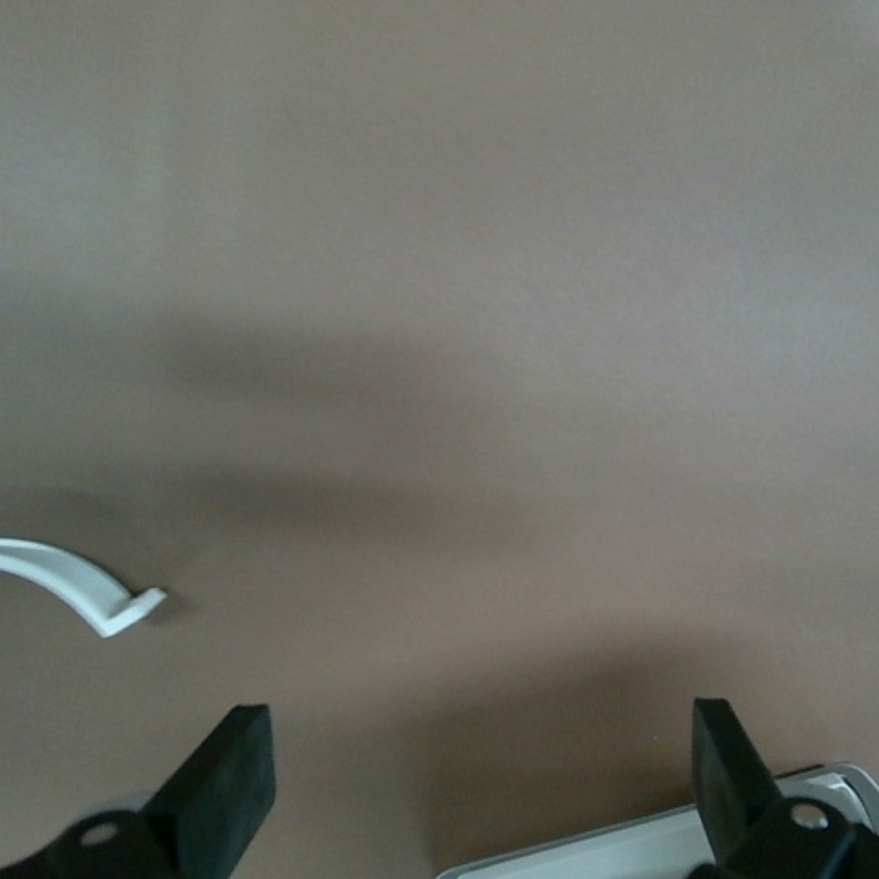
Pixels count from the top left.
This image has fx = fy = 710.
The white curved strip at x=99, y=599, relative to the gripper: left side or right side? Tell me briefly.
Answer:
Left for the white curved strip at x=99, y=599.
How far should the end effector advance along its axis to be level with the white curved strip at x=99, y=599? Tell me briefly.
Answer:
About 214 millimetres along the axis.
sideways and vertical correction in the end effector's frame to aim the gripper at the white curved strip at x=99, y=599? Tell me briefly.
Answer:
You'd move 224 millimetres left and 39 millimetres down.
